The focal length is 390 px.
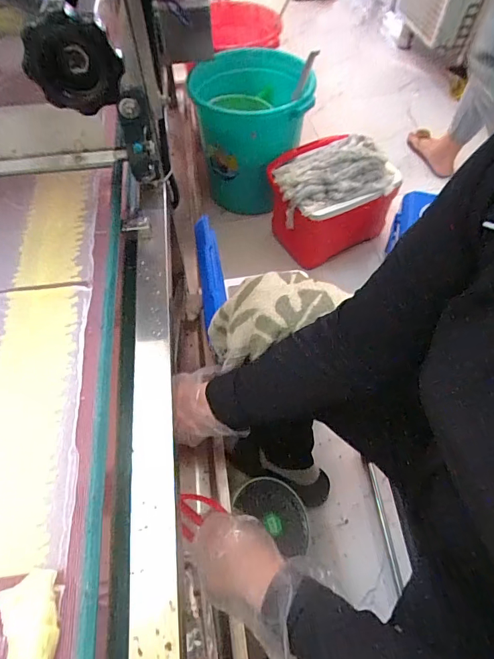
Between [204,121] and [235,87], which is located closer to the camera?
[204,121]

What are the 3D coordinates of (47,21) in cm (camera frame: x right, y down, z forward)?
(-12.4, -19.2, 23.6)

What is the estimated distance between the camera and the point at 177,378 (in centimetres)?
52.6

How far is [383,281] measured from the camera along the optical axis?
1.135ft

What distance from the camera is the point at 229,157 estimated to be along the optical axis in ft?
3.420

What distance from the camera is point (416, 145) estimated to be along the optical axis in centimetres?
134.6

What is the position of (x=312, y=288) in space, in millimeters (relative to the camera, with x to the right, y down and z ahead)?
(79, -50, 468)

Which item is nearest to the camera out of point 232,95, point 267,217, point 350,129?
point 232,95

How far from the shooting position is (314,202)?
0.941m

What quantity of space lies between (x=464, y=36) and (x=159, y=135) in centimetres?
144.5

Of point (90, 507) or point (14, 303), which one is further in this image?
point (14, 303)

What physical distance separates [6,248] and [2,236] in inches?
0.87

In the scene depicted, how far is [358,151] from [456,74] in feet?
2.943

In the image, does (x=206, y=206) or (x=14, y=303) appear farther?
(x=206, y=206)

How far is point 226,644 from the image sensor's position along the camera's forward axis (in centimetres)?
47.6

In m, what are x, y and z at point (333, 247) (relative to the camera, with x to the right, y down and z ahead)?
(0.248, -0.238, 1.114)

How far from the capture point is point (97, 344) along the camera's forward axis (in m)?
0.428

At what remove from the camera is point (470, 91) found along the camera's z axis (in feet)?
3.411

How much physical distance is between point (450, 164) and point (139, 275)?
117.5 cm

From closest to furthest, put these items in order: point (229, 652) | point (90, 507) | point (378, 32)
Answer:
1. point (90, 507)
2. point (229, 652)
3. point (378, 32)

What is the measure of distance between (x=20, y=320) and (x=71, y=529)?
234 millimetres

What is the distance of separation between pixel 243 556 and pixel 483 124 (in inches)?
50.40

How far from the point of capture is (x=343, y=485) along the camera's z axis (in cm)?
82.0
